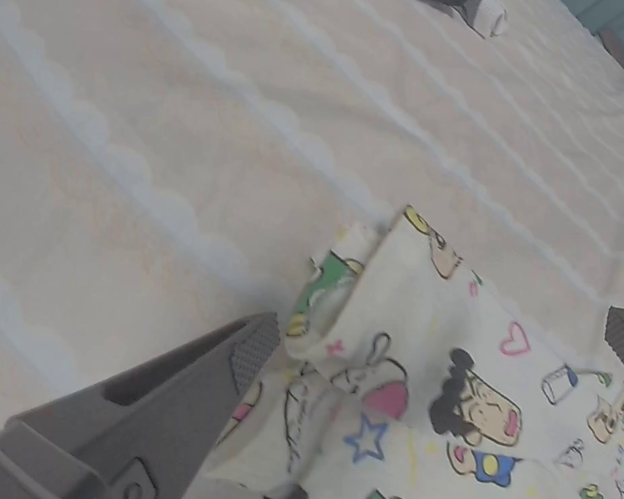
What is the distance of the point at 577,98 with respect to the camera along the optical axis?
42.1 centimetres

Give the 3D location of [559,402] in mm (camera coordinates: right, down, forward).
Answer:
(145, 110, 186)

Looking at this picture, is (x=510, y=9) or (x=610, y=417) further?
(x=510, y=9)

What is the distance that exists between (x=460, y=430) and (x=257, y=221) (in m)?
0.139

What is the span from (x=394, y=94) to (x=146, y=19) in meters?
0.174

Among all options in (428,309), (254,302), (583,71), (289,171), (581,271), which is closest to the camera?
(428,309)

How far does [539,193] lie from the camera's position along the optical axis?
286 millimetres

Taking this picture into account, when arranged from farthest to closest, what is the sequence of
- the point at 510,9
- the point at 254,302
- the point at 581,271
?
the point at 510,9, the point at 581,271, the point at 254,302

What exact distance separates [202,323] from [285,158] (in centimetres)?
9.2

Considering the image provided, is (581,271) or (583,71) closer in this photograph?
(581,271)

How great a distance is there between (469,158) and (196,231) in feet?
0.685

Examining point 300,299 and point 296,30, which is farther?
point 296,30

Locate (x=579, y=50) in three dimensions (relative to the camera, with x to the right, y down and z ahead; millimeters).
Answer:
(601, -445, 548)

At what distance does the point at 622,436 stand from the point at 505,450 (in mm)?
151

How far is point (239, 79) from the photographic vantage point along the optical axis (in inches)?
7.48

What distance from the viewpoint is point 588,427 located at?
0.618ft

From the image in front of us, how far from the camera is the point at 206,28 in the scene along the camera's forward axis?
18.8 centimetres

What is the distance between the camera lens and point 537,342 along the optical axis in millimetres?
188

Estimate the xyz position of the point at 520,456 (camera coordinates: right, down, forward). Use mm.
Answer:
(100, 122, 164)

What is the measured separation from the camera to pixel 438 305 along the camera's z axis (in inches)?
5.99

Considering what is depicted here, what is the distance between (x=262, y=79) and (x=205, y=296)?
123 mm

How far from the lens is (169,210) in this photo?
163 mm

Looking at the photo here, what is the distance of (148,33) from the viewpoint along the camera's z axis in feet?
0.566
